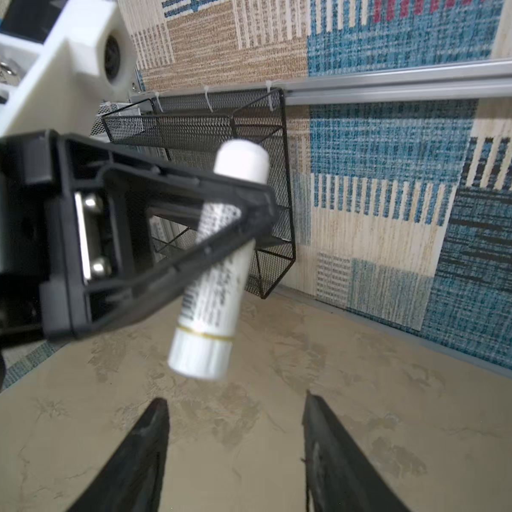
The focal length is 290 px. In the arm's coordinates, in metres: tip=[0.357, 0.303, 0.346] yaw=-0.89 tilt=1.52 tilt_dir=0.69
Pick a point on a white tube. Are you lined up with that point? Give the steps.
White tube: pixel (208, 301)
Going straight down, the gripper lands: below the picture
Offset right in the picture ~ -0.006 m
Offset up in the picture ~ 0.032 m
Picture right, in the arm's axes = (cos(yaw), sin(yaw)) = (cos(-0.89), sin(-0.89)) = (0.629, -0.777)
Picture up, in the arm's axes = (-sin(yaw), cos(yaw)) = (0.777, 0.629)
Move = offset right * picture right + offset up * picture up = -0.006 * (0.629, -0.777) + 0.032 * (0.777, 0.629) = (0.021, 0.025) m
Target = tip + move = (0.357, 0.303) + (0.021, 0.025) = (0.378, 0.328) m
Distance to move = sqrt(0.021**2 + 0.025**2) = 0.033 m
Lined up (within 0.02 m)? 0.033 >= 0.02, so no
